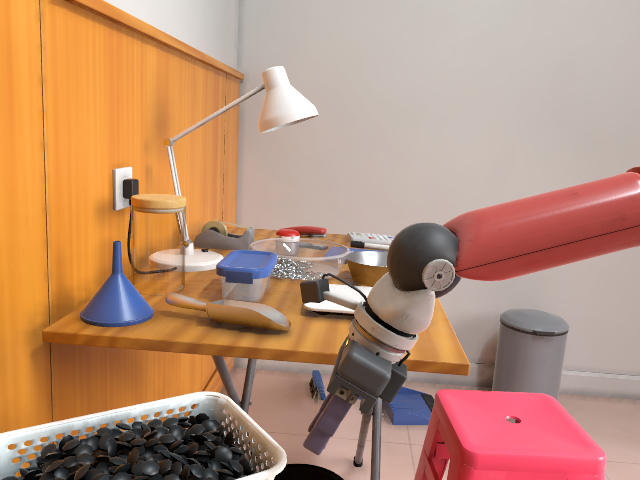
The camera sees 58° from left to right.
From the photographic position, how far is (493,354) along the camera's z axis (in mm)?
2428

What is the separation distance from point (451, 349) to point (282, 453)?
13.12 inches

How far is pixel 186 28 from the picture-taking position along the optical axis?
1.611 m

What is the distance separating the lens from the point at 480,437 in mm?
1112

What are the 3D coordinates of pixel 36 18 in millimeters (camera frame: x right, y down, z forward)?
(-415, -324, 850)

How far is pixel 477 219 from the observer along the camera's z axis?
562 mm

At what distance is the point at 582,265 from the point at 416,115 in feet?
2.961

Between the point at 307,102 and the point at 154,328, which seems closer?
the point at 154,328

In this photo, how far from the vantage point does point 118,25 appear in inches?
44.58

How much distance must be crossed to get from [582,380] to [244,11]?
202.3 centimetres

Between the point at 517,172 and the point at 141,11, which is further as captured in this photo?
the point at 517,172

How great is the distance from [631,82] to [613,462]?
1.379 m

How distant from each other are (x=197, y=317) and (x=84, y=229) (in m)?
0.276

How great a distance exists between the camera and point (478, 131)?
2.271 m

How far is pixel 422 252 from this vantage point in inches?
21.43

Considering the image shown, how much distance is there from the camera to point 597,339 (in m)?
2.388

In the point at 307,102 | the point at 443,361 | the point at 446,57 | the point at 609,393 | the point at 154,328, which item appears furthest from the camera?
the point at 609,393

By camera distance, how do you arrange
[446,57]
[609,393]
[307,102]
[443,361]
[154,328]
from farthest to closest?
[609,393]
[446,57]
[307,102]
[154,328]
[443,361]

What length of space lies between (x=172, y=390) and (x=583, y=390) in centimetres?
170.9

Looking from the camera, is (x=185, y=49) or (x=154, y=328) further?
(x=185, y=49)

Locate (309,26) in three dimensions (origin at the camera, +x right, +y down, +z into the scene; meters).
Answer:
(-0.041, -0.825, 2.242)

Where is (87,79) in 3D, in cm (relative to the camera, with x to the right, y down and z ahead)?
(-40.9, -28.2, 102.0)

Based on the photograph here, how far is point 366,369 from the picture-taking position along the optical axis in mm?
551
